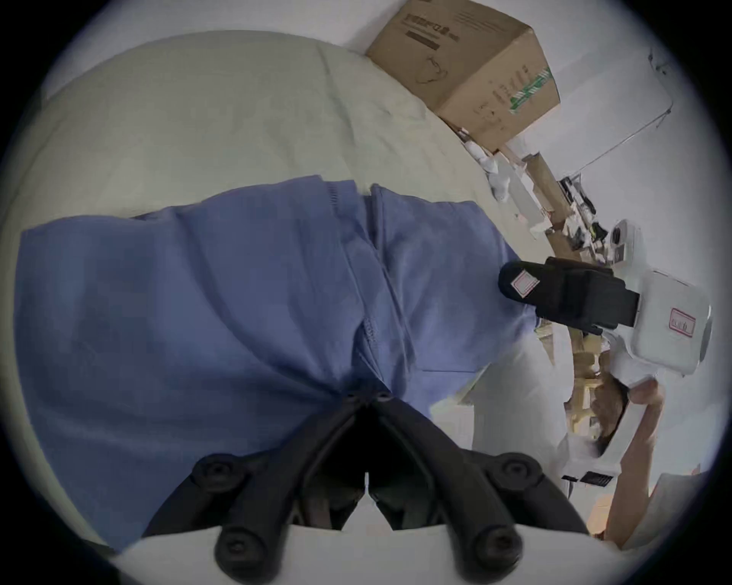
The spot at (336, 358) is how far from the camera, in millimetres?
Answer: about 102 mm
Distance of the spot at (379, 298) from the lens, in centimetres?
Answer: about 11.9 cm
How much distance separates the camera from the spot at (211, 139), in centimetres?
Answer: about 11.9 cm
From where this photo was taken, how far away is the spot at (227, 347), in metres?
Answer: about 0.079 m
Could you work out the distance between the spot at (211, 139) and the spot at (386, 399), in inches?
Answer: about 8.8 in
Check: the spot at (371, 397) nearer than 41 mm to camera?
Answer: nope
